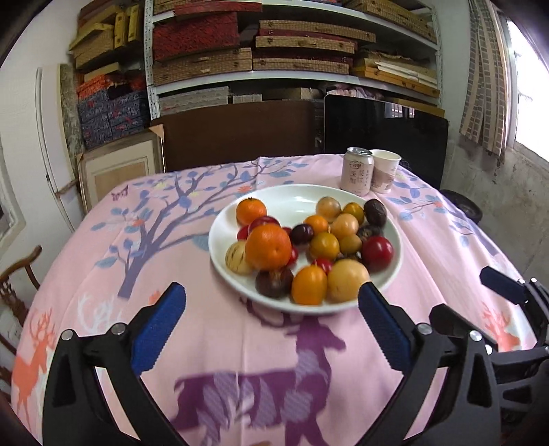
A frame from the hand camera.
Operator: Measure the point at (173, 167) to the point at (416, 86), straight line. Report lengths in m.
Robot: 1.596
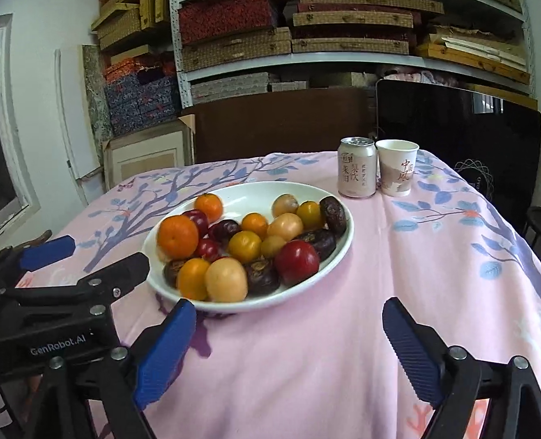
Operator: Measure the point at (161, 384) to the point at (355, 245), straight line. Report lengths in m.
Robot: 0.266
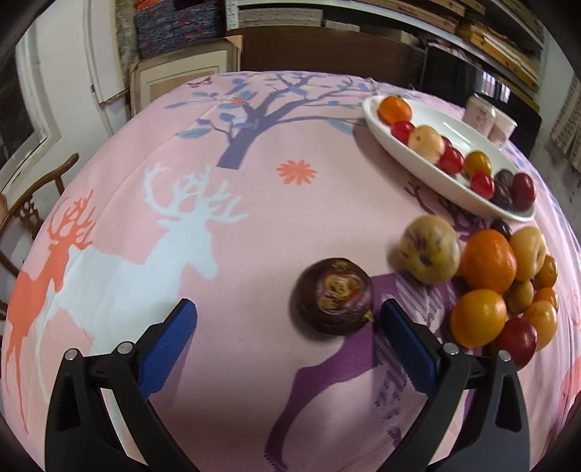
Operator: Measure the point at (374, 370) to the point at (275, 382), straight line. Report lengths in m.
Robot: 0.052
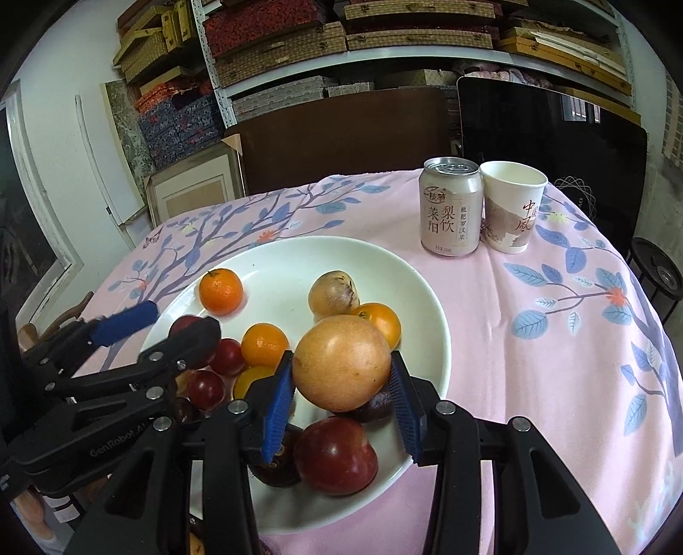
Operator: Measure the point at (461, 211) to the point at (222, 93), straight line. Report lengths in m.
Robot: 1.141
